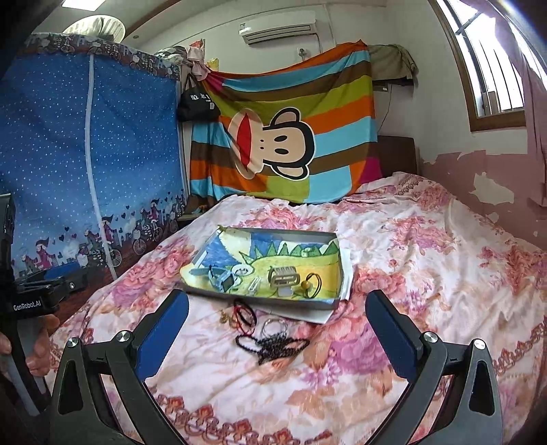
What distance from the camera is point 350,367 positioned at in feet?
0.82

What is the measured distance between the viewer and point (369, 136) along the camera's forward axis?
133.4 cm

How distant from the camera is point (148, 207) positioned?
1.07 meters

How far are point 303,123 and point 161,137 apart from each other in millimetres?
1101

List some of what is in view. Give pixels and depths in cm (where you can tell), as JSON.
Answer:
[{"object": "peeling pink wall", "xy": [485, 191]}, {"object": "yellow bead", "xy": [305, 284], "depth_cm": 41.9}, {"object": "blue fabric wardrobe", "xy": [85, 164]}, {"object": "striped monkey blanket", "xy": [283, 136], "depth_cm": 159.2}, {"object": "red-and-black cord bracelet", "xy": [244, 316]}, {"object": "shallow grey tray", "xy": [300, 234], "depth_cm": 58.9}]

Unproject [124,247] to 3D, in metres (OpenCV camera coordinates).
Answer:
(-0.795, 0.088, 0.905)

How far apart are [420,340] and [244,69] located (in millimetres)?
2445

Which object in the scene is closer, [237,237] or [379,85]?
[237,237]

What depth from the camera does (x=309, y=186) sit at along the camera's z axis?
1409 mm

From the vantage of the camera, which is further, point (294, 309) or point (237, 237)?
point (237, 237)

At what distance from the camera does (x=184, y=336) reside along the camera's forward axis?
32.6cm

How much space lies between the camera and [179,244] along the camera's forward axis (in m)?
0.64

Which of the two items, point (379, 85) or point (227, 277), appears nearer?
point (227, 277)

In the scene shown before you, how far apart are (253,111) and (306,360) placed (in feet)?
5.84

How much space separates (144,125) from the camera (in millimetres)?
967

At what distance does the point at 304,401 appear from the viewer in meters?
0.21

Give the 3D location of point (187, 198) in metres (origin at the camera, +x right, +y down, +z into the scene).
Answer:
(-0.680, -0.256, 1.521)

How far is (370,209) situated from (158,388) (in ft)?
3.58
